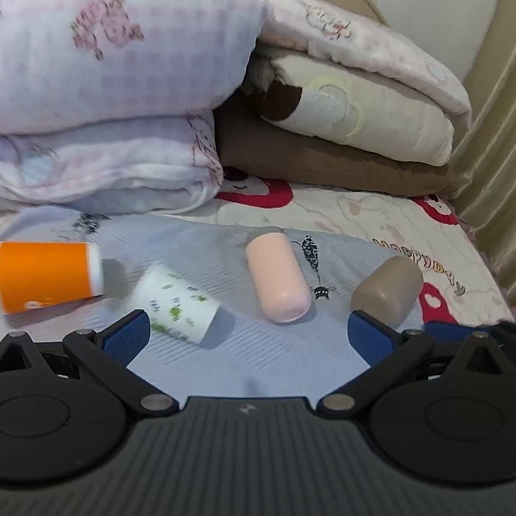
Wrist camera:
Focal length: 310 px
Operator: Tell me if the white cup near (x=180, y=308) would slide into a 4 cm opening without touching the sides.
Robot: No.
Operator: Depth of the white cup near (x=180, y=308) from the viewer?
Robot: The camera is 290 mm from the white cup near (x=180, y=308).
